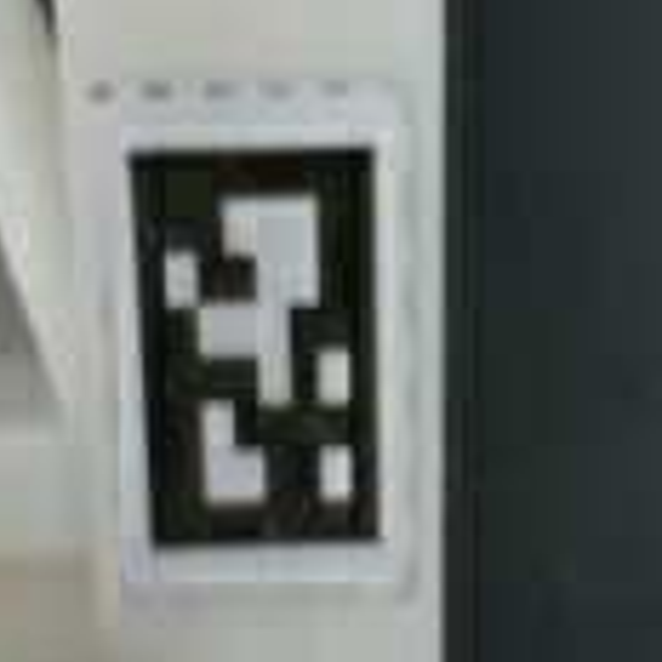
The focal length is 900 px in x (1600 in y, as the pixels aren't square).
Operator: Determine whether the spot at pixel 373,94 or the spot at pixel 596,499 is closer to the camera.
Robot: The spot at pixel 373,94 is closer.
Operator: Say the depth of the spot at pixel 202,282.
Robot: Maybe 7.6cm.
Operator: camera to the spot at pixel 111,390 distance pls
Robot: Looks like 7.9cm.
Operator: Straight-line distance, the spot at pixel 111,390 to the spot at pixel 316,647?
Robot: It's about 2.2cm.
Operator: How far does the spot at pixel 316,647 lie from the point of view of this shot?
Robot: 8.2cm.
Operator: From the camera, how far is the spot at pixel 185,624?
Robot: Maybe 8.2cm.
